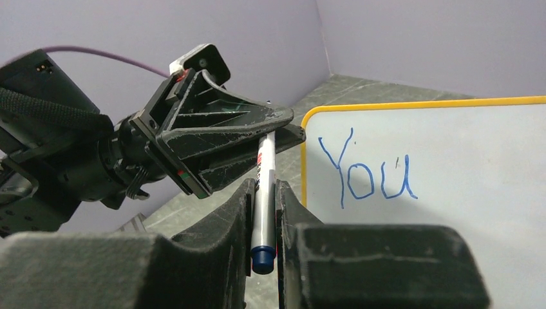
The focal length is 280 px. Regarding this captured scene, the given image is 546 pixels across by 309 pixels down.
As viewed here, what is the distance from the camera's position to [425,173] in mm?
254

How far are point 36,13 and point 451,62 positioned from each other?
2.614 feet

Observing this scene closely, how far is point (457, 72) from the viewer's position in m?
0.607

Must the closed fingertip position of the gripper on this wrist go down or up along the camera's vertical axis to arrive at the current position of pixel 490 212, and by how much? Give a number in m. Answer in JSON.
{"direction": "down", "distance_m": 0.031}

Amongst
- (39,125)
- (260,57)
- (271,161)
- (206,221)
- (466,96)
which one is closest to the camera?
(206,221)

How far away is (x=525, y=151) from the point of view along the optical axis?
0.705ft

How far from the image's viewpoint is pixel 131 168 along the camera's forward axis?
0.213m

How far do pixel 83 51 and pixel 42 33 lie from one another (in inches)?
2.34

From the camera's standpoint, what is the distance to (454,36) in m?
0.565

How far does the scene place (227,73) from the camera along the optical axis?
0.295 metres

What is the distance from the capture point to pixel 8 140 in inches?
7.87

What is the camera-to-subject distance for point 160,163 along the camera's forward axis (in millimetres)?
185

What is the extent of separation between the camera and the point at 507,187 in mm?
224

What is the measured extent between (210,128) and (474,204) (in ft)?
0.747

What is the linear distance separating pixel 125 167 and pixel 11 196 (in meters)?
0.095

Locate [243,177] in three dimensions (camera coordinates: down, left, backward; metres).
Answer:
(0.058, 0.080, -0.652)

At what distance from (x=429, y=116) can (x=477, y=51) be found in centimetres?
43.5

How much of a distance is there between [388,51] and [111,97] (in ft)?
2.154

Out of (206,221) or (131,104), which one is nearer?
(206,221)

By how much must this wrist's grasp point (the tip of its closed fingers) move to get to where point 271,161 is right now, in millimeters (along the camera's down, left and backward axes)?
(-14, -2, -4)

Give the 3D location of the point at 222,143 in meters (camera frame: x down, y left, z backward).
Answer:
(-0.006, 0.035, -0.175)

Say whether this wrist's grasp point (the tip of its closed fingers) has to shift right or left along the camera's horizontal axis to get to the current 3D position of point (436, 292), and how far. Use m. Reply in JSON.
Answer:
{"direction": "right", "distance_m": 0.023}

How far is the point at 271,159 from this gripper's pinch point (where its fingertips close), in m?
0.016

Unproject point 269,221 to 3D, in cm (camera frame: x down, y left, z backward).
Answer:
(2.9, 0.4, -11.8)

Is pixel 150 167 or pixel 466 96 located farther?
pixel 466 96

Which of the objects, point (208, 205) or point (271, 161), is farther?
point (208, 205)

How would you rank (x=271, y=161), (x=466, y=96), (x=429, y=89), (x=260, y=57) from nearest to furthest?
1. (x=271, y=161)
2. (x=466, y=96)
3. (x=429, y=89)
4. (x=260, y=57)
